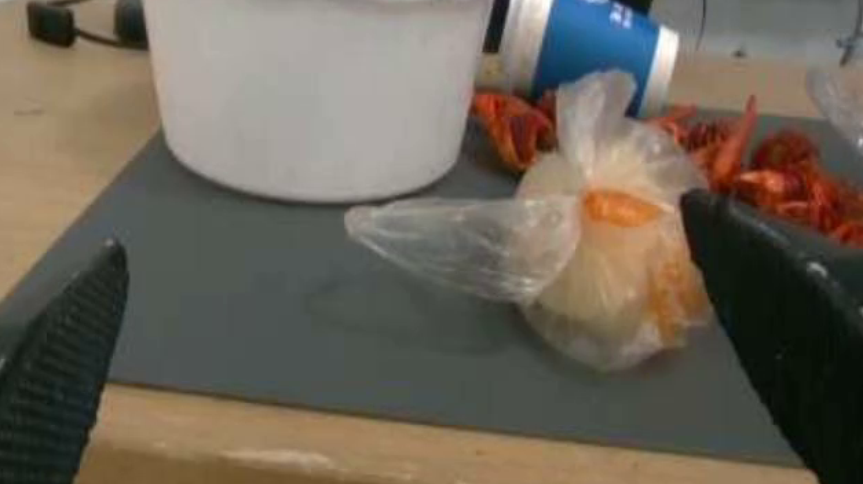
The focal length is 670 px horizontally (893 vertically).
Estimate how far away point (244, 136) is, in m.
0.353
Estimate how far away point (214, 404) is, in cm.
23.4
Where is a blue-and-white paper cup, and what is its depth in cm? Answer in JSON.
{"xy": [587, 37], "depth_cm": 51.0}
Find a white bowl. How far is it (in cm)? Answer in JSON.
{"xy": [310, 55], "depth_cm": 32.9}
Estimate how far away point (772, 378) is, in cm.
9.6
